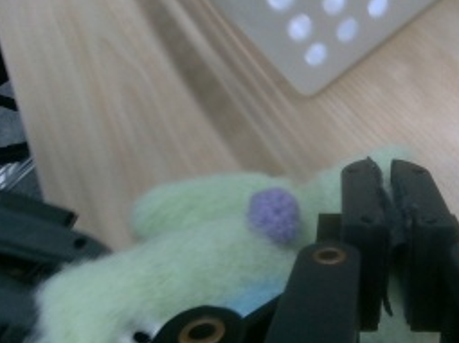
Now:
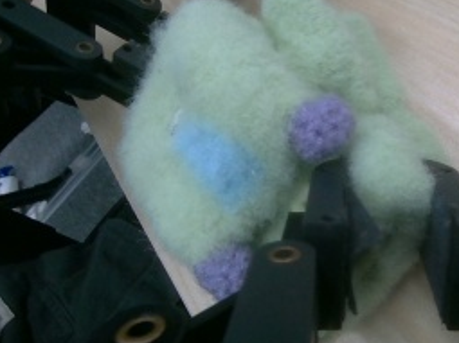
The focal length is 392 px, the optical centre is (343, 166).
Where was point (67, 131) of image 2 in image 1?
hidden
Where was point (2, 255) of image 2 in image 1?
out of view
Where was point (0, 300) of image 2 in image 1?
out of view
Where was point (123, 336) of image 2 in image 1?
on the gripper
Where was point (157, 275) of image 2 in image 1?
out of view
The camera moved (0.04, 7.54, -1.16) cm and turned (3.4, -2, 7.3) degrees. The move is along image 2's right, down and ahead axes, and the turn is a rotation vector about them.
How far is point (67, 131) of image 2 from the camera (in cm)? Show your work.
In image 1: hidden, so can't triangulate
Depth by eye ≈ 135.3 cm
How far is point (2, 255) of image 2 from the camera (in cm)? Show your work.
In image 1: out of view, so can't triangulate
Depth by eye ≈ 38.2 cm
